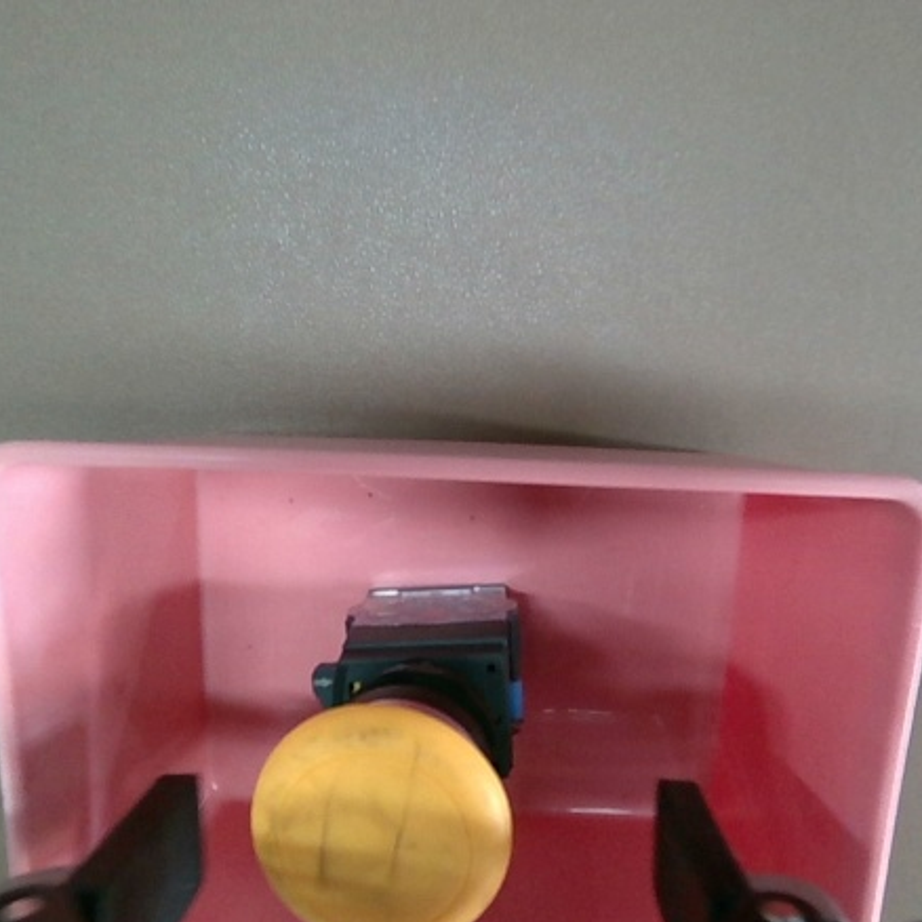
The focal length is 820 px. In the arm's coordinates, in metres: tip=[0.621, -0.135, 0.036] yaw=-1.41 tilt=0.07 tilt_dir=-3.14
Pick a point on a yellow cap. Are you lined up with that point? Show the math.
Yellow cap: at (382, 853)
Where the gripper would land: (435, 804)
Gap right in the picture ≈ -0.004 m
Gap up in the picture ≈ 0.020 m (as if seen from straight overhead; perspective puts the point's pixel below the landing spot)
Picture right, in the arm's axes = (cos(yaw), sin(yaw)) = (cos(-1.41), sin(-1.41)) = (0.160, -0.987)
Picture up, in the arm's axes = (-sin(yaw), cos(yaw)) = (0.987, 0.160)
Move = gap right · picture right + gap up · picture up = -0.004 · (0.160, -0.987) + 0.020 · (0.987, 0.160) = (0.019, 0.007) m
Goal = tip + move = (0.621, -0.135) + (0.019, 0.007) = (0.640, -0.128) m
Length of the move = √(0.019² + 0.007²) = 0.02025 m
Lined up (within 0.02 m)? 0.02025 ≥ 0.02, so no
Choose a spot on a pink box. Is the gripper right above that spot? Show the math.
Pink box: at (87, 634)
Where the gripper would land: (435, 804)
Gap right in the picture ≈ -0.060 m
Gap up in the picture ≈ 0.041 m
Picture right, in the arm's axes = (cos(yaw), sin(yaw)) = (cos(-1.41), sin(-1.41)) = (0.160, -0.987)
Picture up, in the arm's axes = (-sin(yaw), cos(yaw)) = (0.987, 0.160)
Move = gap right · picture right + gap up · picture up = -0.060 · (0.160, -0.987) + 0.041 · (0.987, 0.160) = (0.031, 0.066) m
Goal = tip + move = (0.621, -0.135) + (0.031, 0.066) = (0.652, -0.069) m
Length of the move = √(0.031² + 0.066²) = 0.073 m
Lined up (within 0.02 m)? 0.073 ≥ 0.02, so no
